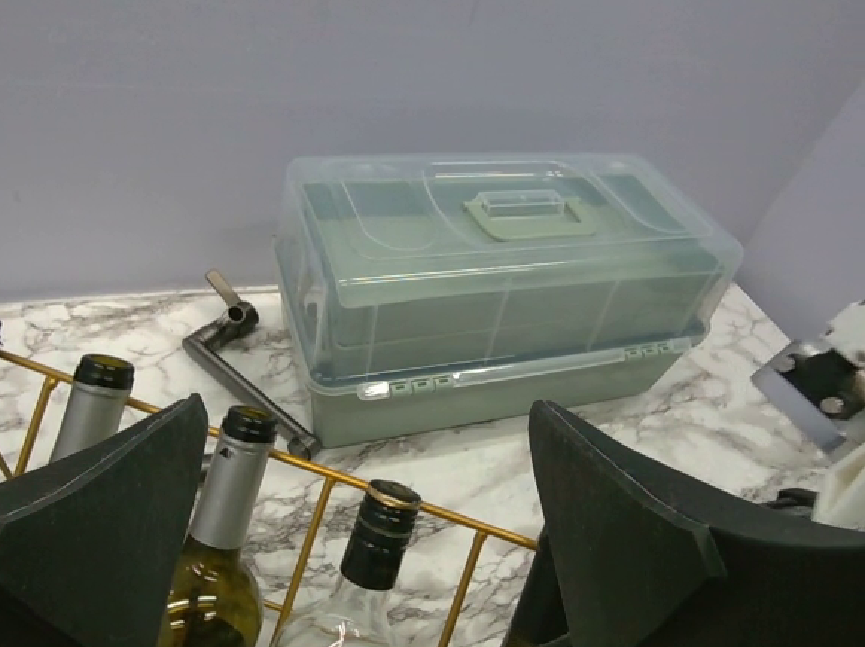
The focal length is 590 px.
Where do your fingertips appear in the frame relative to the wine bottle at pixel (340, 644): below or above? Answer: above
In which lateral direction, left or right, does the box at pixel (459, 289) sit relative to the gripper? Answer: right
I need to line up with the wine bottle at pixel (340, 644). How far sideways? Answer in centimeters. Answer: left: 1.9
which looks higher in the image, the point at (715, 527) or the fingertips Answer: the fingertips
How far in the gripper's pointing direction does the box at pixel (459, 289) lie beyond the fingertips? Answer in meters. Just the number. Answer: 0.241
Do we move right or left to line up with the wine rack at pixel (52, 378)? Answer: left
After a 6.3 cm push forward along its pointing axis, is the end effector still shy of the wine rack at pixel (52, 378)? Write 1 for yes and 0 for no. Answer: 1
